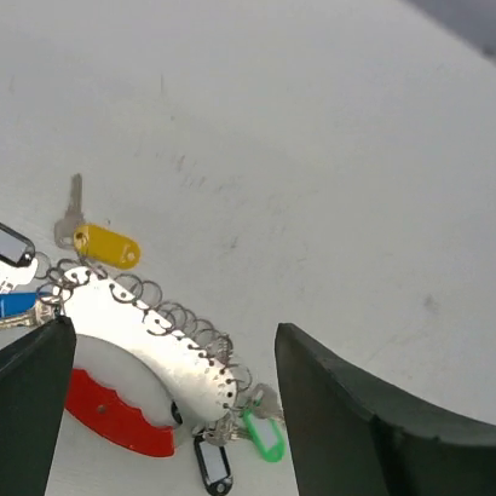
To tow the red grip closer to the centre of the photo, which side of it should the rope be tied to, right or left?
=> Right.
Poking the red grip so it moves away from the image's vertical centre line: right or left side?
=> Right.
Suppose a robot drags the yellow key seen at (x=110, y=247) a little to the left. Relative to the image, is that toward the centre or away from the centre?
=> Away from the centre.
